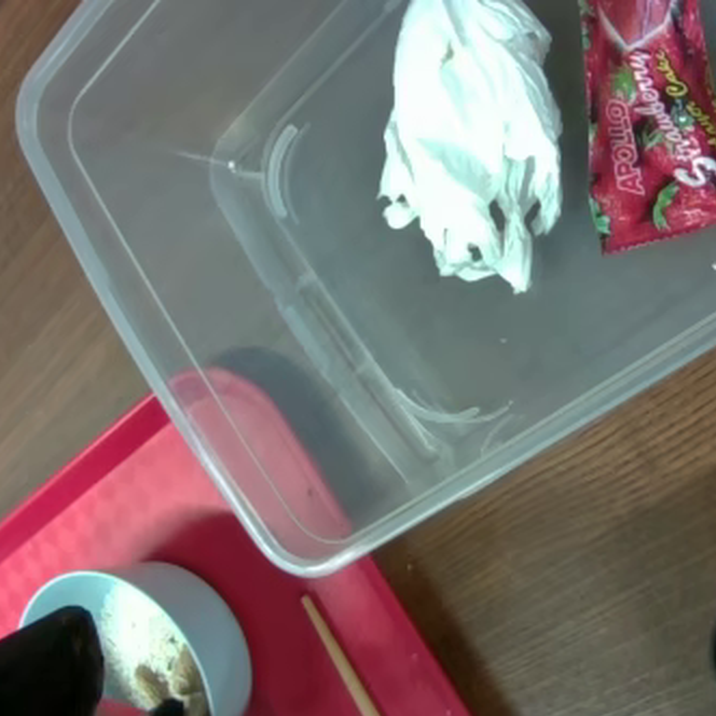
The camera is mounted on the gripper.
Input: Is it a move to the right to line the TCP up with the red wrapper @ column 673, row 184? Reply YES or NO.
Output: YES.
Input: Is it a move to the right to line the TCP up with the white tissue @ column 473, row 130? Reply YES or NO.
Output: YES.
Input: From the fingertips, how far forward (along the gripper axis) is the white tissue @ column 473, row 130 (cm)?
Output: 18.6 centimeters.
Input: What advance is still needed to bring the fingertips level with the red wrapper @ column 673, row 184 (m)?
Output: 0.172 meters.
